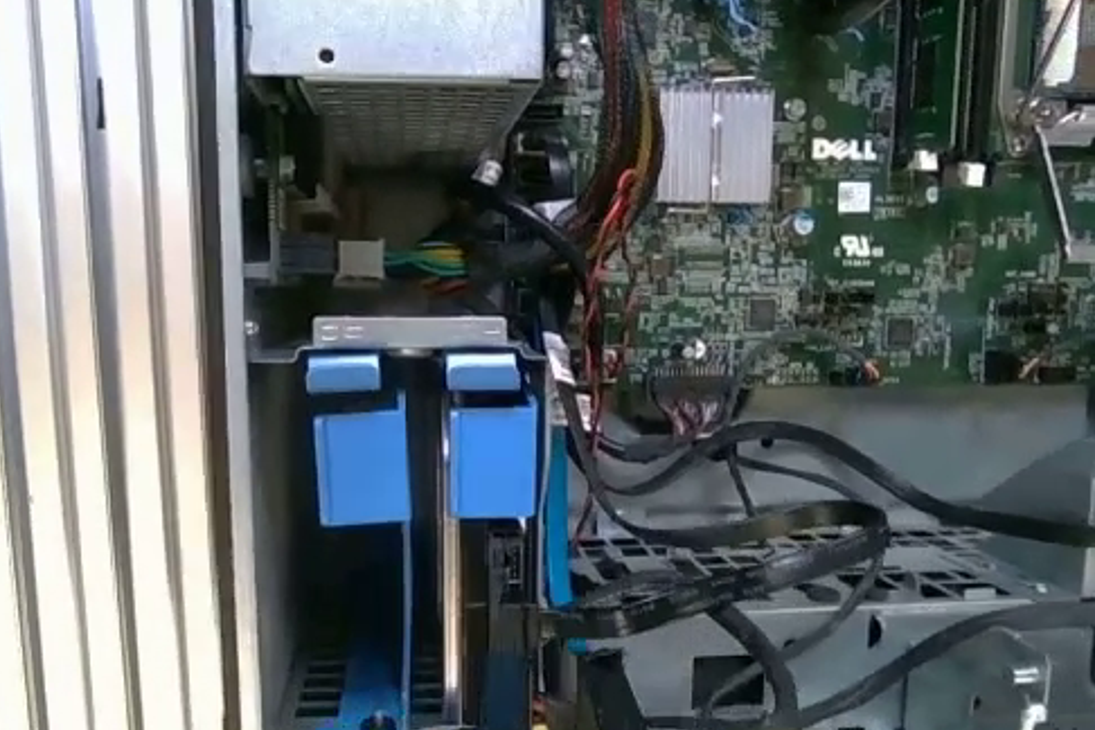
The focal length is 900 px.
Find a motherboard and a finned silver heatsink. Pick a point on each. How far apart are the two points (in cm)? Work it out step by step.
Motherboard: at (924, 66), depth ≈ 33.0 cm
Finned silver heatsink: at (715, 122), depth ≈ 33.3 cm
Gap in the image plane ≈ 8.1 cm
Depth gap = 33.3 - 33.0 = 0.3 cm
Straight-line distance = √(gap in the image plane² + depth gap²) = √(8.1² + 0.3²) = 8.1 cm
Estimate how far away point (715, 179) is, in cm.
33.6
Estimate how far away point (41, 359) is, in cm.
34.2
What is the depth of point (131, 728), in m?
0.365
